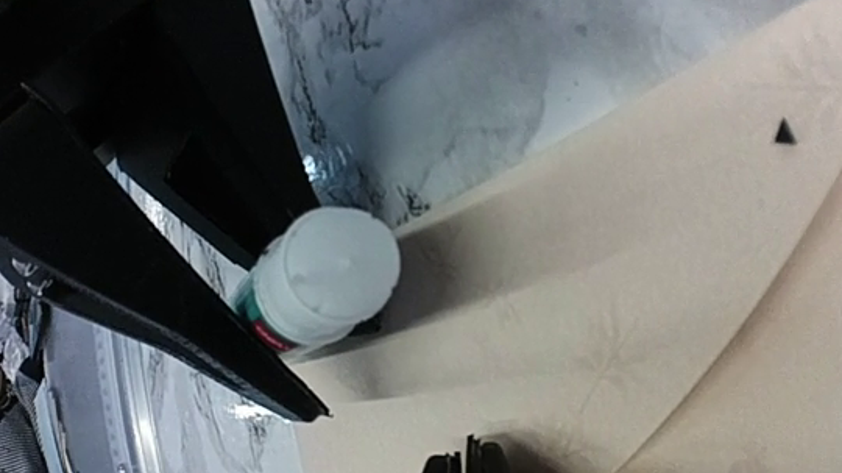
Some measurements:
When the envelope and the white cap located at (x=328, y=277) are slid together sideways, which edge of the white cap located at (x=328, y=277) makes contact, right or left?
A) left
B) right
B
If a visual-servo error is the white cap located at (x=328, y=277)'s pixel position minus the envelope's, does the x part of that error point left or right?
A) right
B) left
B
